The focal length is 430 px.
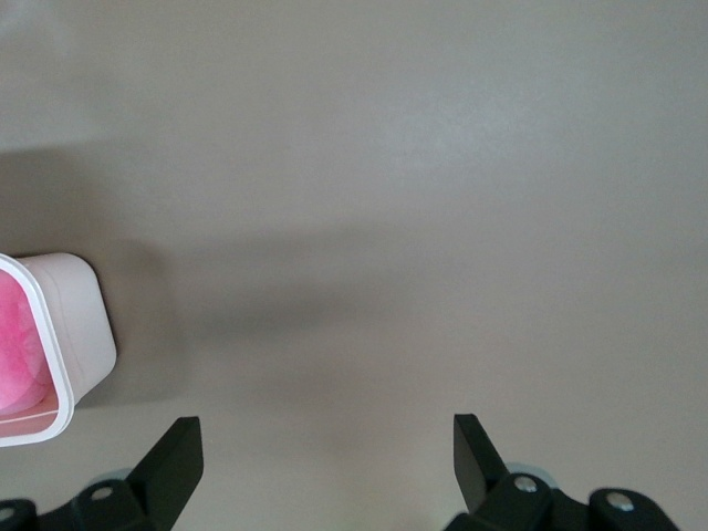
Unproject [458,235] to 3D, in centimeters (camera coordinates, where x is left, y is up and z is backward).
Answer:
(-13.5, 4.3, -56.9)

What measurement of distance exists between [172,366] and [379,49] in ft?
1.755

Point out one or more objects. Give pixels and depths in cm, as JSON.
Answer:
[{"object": "toy", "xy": [17, 344], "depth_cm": 52.4}]

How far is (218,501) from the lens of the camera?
0.687 m

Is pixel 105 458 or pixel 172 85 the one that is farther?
pixel 105 458

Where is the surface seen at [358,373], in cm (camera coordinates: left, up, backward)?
(-0.3, -15.4, -62.2)

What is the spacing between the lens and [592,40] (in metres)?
0.509

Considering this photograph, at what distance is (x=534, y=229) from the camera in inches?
22.03

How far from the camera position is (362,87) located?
1.777 ft

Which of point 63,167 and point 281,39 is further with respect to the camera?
point 63,167

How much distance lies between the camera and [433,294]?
0.589 metres

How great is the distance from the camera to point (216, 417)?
2.151ft

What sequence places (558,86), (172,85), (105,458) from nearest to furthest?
(558,86) → (172,85) → (105,458)

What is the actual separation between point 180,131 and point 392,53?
0.295 meters

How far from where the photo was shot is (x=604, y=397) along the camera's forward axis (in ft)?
1.963

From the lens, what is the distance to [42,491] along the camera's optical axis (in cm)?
71.2

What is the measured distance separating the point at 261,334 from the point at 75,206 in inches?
12.64

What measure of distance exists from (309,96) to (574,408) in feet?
1.852
